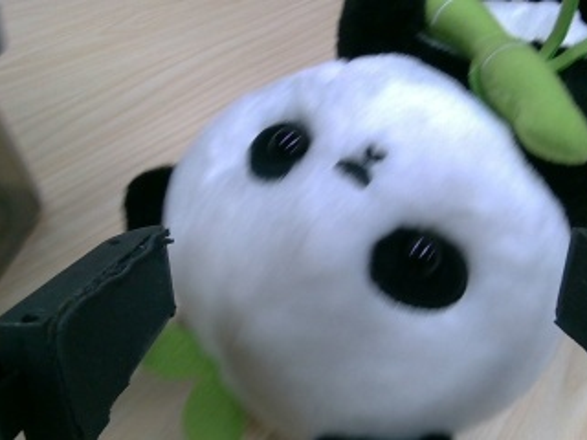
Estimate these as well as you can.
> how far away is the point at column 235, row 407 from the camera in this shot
Looks like 16 centimeters.
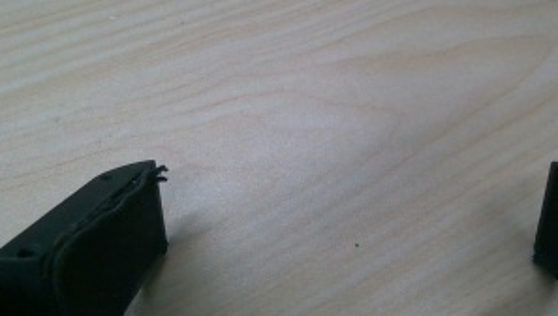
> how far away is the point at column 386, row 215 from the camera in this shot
Looks like 10 centimeters.
